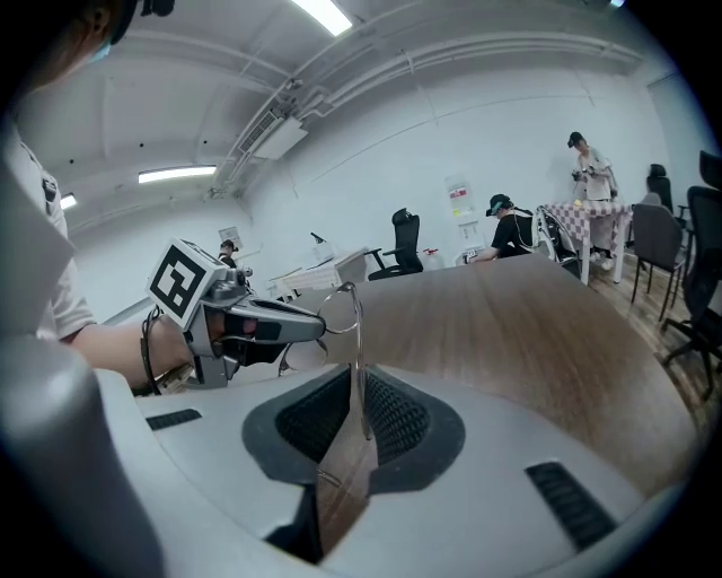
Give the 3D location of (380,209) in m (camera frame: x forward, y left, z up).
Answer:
(2.308, -0.335, 1.041)

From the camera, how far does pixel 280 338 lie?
16.6cm

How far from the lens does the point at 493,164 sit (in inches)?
56.71

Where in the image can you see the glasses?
(348, 308)

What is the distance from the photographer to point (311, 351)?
1.424ft

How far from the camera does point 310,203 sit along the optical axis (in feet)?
9.23

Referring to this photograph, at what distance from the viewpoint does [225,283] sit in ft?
0.53

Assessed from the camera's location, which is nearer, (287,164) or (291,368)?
(291,368)

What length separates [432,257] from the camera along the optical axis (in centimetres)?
194.2

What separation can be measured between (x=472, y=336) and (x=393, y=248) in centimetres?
226.7

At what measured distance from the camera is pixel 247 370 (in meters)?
0.42

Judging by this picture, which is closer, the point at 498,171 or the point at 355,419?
the point at 355,419

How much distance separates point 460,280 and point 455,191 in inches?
70.06

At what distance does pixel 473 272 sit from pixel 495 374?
1.322ft

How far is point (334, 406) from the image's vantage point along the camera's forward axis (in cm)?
8.6

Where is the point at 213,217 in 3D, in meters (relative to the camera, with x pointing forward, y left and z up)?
(3.048, 3.232, 1.473)

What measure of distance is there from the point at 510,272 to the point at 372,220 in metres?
2.21

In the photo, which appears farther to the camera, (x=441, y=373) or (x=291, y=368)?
(x=291, y=368)
